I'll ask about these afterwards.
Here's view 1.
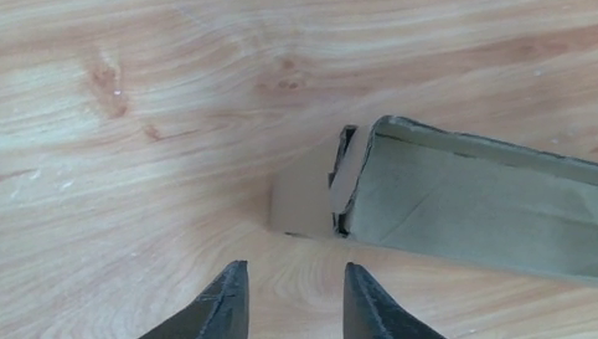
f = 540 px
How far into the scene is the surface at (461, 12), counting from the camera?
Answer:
12.1 in
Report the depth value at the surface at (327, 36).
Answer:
11.5 in
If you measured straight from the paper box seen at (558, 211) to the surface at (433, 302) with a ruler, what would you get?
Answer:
5.7 in
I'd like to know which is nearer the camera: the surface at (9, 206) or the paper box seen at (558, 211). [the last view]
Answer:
the paper box seen at (558, 211)
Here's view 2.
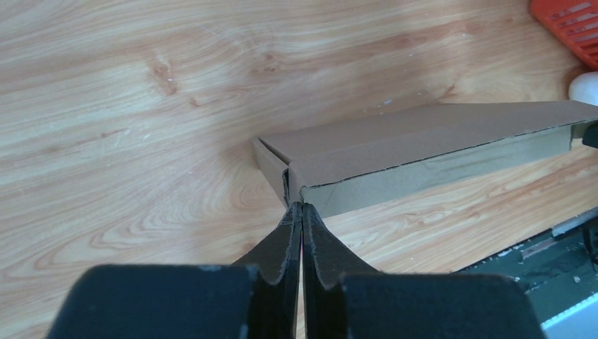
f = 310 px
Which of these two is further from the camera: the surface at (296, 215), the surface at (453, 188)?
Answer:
the surface at (453, 188)
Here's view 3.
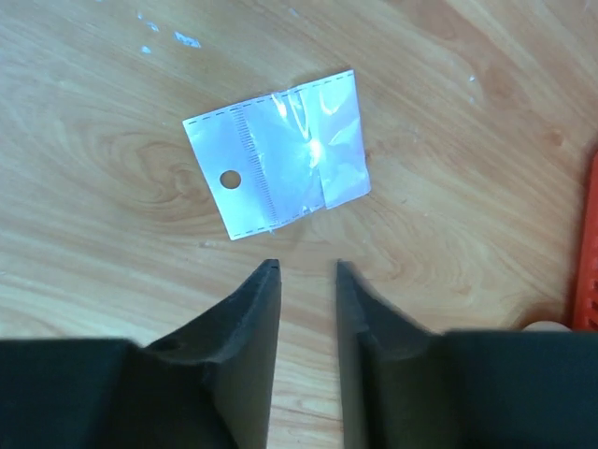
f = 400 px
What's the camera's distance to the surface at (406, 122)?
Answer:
6.6 in
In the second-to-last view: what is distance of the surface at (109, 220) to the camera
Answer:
10.0 in
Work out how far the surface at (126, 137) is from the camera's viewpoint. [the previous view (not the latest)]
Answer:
9.9 in
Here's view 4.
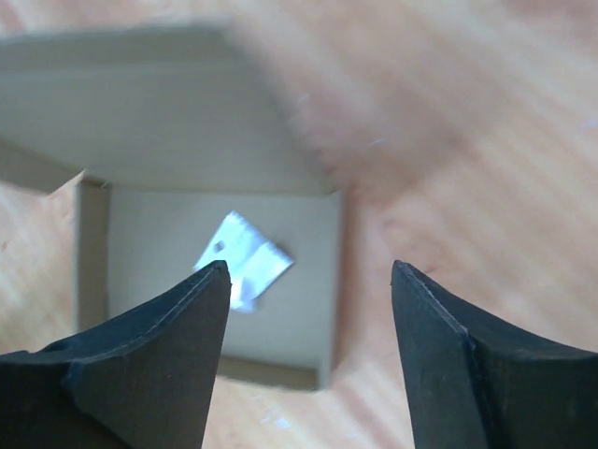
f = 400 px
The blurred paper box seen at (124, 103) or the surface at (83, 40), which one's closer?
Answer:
the surface at (83, 40)
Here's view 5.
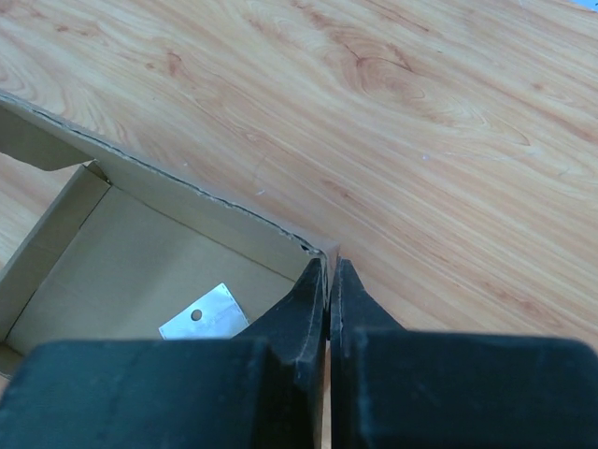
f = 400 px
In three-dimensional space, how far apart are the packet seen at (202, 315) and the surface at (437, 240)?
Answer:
6.7 in
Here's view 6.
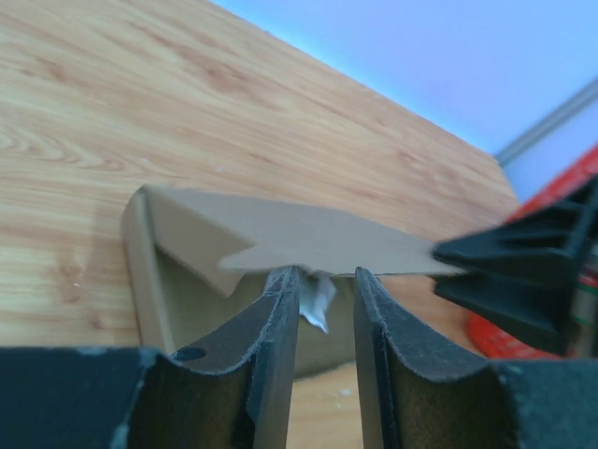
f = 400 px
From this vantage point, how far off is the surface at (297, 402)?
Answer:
11.3 in
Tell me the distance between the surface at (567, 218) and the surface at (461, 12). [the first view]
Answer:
7.2 in
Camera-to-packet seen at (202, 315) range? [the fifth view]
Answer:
10.8 in
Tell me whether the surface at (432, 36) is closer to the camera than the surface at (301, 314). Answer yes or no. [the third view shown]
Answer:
yes
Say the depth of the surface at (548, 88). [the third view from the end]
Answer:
9.3 in
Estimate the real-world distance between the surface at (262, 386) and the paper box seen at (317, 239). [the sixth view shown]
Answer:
6.7 in
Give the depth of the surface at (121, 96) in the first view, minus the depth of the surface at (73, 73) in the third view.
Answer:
5.6 in
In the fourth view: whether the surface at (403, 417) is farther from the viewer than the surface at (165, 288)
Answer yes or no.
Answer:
no
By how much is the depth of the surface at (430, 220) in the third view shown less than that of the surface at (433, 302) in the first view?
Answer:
3.7 in
